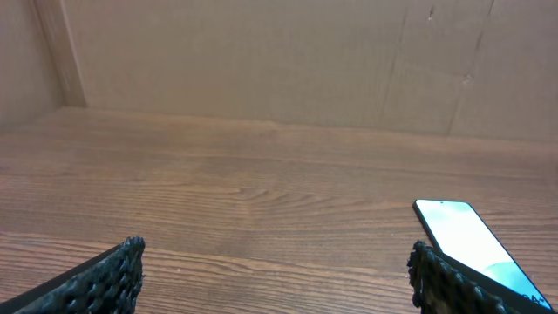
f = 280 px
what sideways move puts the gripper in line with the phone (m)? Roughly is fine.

right by 0.21 metres

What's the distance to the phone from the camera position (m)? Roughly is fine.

around 0.33 metres

